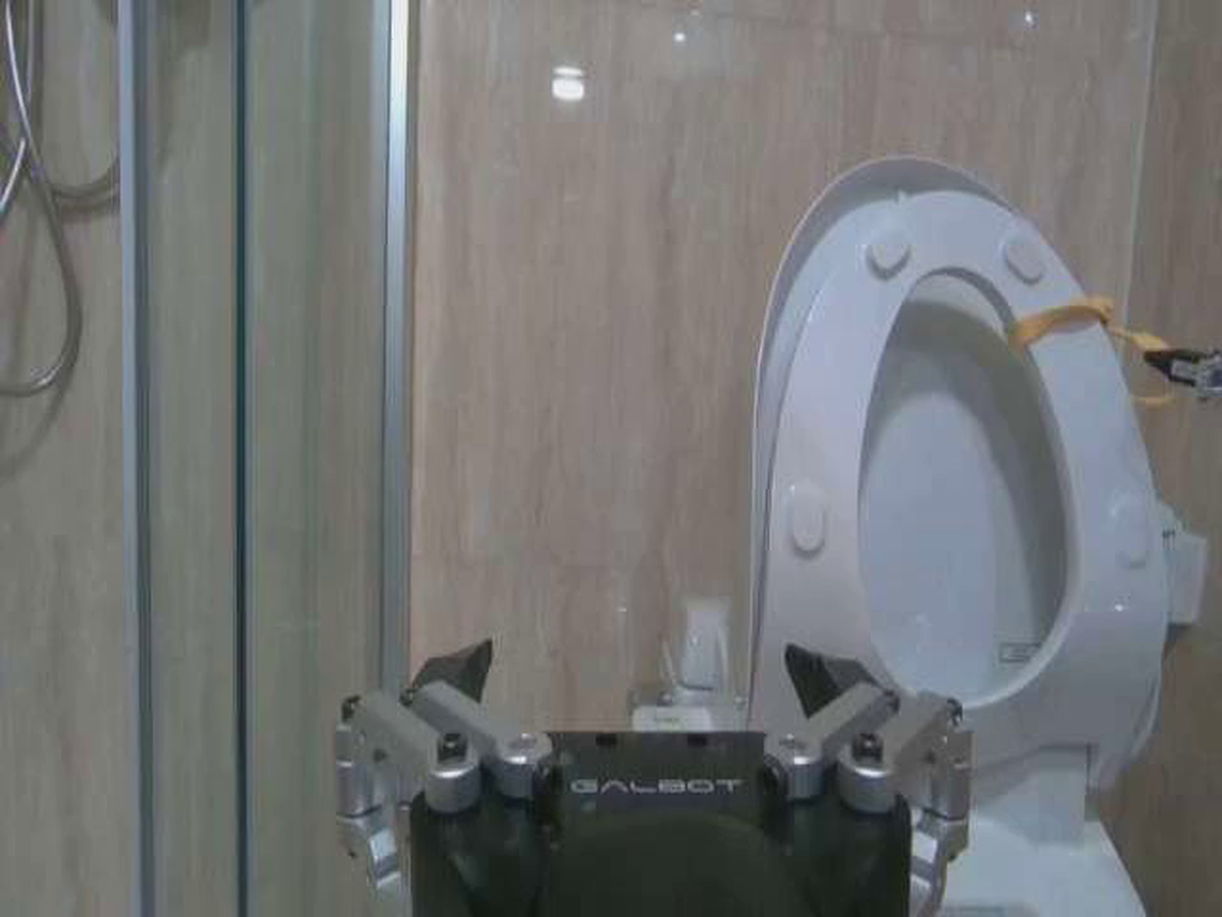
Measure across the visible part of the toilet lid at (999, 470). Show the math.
Physical span ≈ 36.0 cm
Edges: (753, 470), (1148, 470)
Span in pixels = 1148 − 753 = 395 px
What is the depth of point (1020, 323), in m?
0.57
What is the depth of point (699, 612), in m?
0.76
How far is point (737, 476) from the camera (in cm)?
87.4
